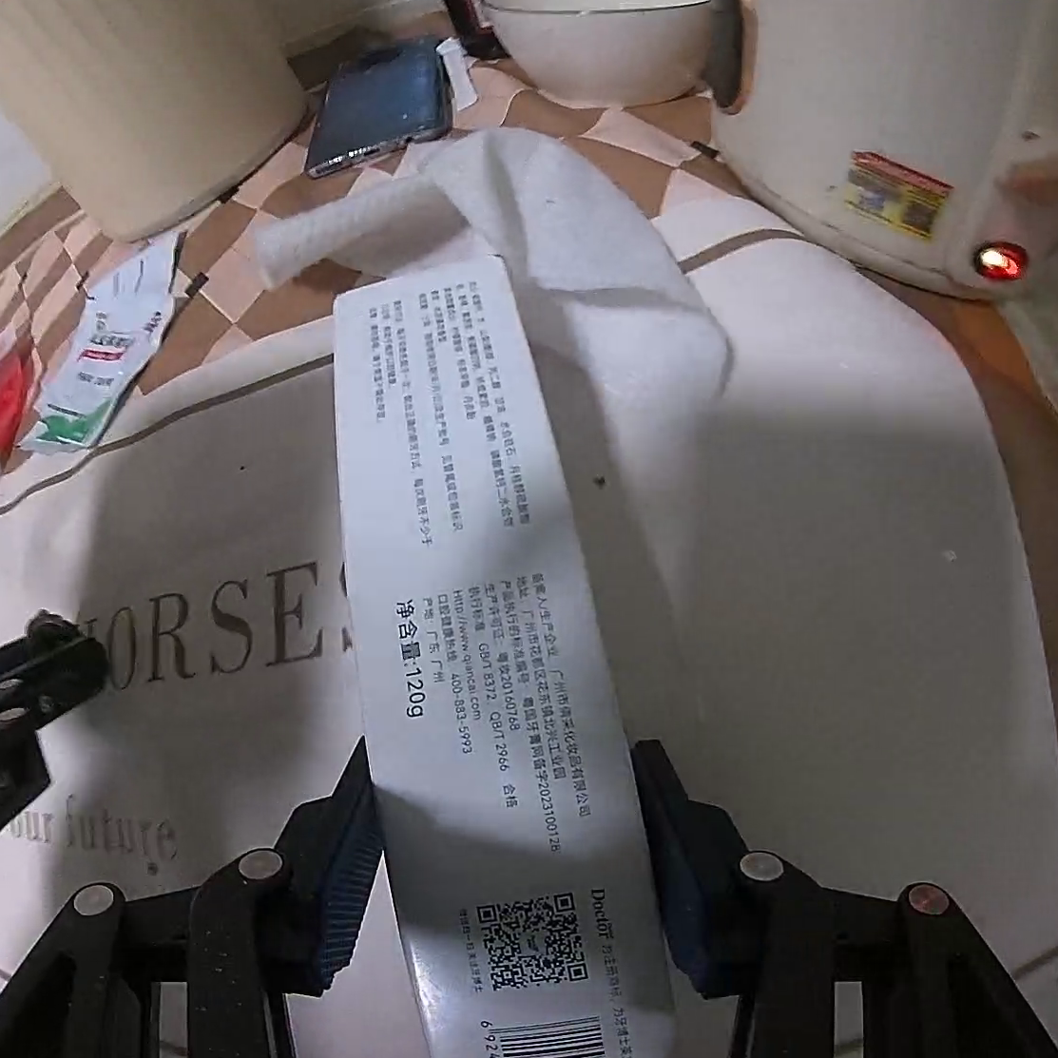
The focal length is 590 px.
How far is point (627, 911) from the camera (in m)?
0.09
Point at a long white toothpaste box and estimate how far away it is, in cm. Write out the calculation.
Position in the image: (494, 736)
Edge pixels: (368, 745), (615, 699)
Size in the image = sqrt((615 - 368)**2 + (745 - 699)**2) = 251 px
True size ~ 4.3 cm
Depth = focal length * true size / size in the image = 590 * 4.3 / 251 = 10.1 cm
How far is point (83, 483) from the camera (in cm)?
18.4
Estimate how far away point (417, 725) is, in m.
0.10
